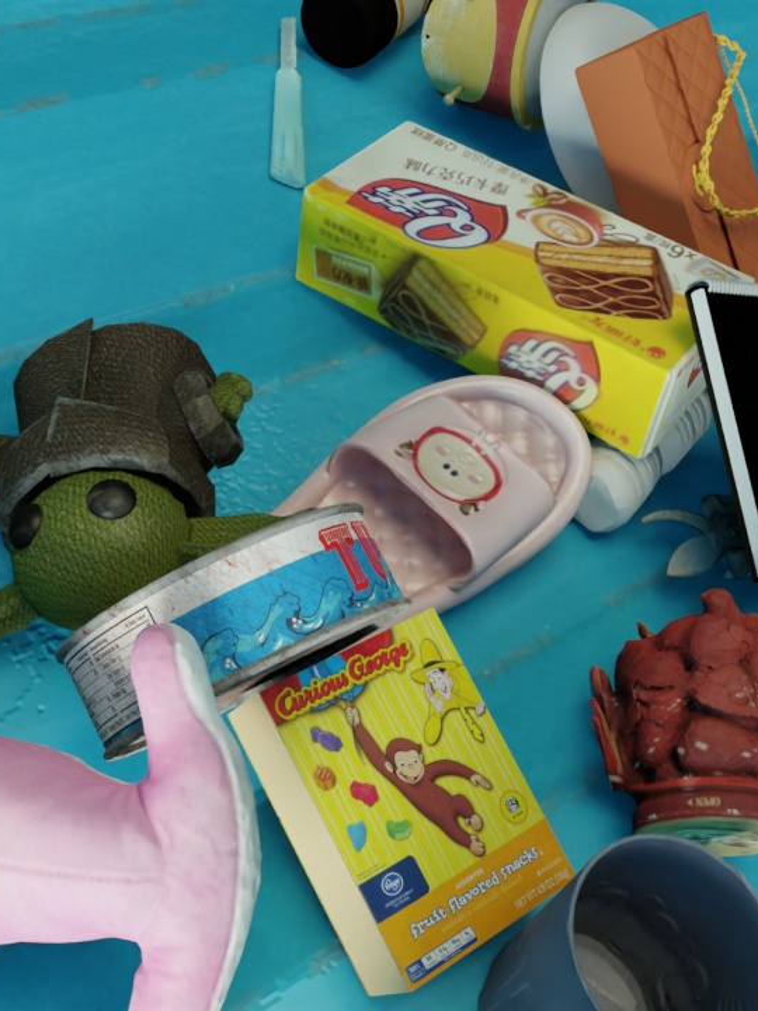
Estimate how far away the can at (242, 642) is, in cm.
49.6
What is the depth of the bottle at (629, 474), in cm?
71.4
